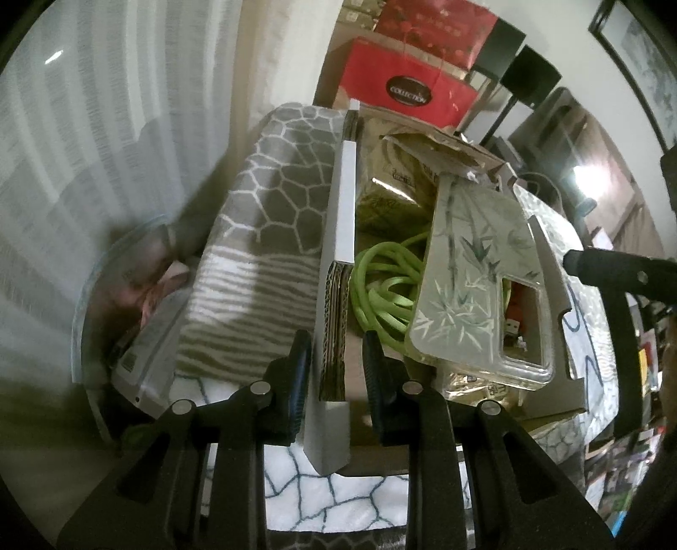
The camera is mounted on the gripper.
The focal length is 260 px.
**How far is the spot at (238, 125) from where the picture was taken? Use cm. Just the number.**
31

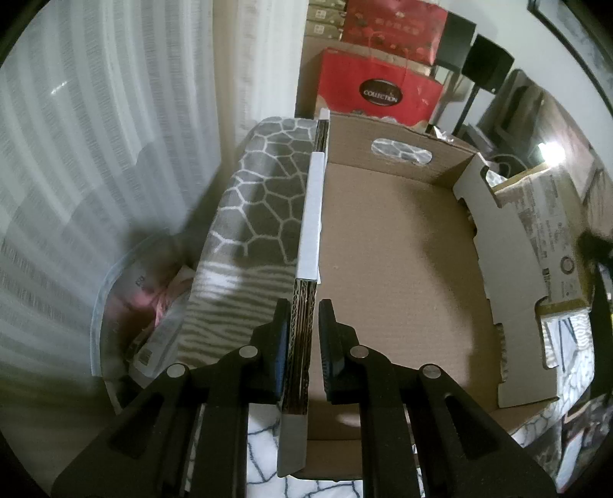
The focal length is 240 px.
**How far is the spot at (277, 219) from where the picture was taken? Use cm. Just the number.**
19

